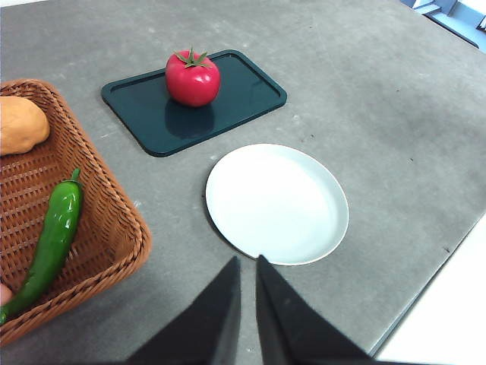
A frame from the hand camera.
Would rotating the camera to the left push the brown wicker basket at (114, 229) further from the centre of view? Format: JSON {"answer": "no"}
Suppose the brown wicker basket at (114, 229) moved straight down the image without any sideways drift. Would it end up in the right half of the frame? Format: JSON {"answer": "no"}
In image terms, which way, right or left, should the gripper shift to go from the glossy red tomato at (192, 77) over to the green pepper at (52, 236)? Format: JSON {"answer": "left"}
